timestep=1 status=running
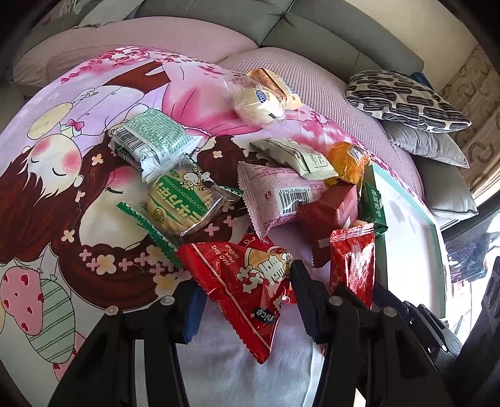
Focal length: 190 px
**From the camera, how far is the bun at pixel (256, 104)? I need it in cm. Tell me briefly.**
About 17.7 cm from the camera.

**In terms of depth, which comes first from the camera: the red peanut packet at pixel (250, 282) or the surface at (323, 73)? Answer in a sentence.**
The red peanut packet at pixel (250, 282) is closer.

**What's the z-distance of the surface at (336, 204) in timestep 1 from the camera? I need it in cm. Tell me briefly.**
14.2 cm, roughly.

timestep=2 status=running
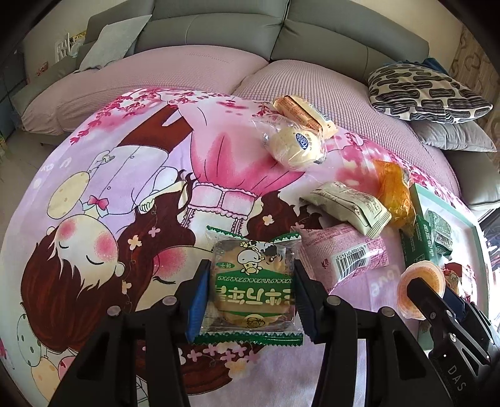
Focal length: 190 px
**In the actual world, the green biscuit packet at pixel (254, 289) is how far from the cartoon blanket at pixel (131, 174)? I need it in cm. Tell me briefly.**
Roughly 16.1 cm in a straight line.

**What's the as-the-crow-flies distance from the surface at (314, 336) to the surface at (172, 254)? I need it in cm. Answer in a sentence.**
It's about 12.3 cm.

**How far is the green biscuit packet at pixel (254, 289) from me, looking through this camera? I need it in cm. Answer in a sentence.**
I'd say 9.6 cm.

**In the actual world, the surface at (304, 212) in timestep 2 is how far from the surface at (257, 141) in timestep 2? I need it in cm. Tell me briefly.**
Approximately 10.6 cm.

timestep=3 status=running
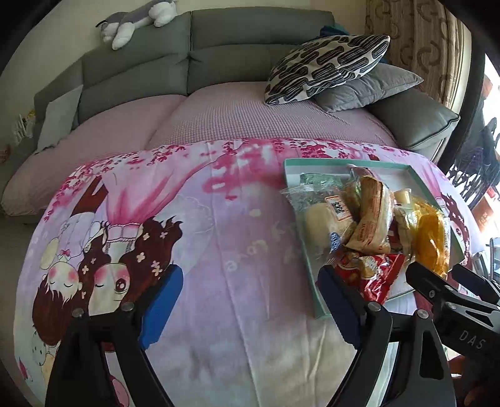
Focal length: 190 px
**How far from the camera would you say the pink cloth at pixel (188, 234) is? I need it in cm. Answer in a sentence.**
I'd say 23.8 cm.

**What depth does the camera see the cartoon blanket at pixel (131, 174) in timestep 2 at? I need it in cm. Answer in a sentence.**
I'd estimate 16.5 cm.

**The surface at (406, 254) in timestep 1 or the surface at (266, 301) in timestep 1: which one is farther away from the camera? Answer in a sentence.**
The surface at (406, 254) in timestep 1 is further.

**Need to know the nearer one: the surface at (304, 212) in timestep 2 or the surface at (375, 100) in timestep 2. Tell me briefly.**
The surface at (304, 212) in timestep 2.

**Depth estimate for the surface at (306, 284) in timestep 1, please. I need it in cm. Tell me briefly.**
Estimated at 9.0 cm.

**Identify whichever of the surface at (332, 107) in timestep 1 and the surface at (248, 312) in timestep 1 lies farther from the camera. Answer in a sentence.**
The surface at (332, 107) in timestep 1 is farther.

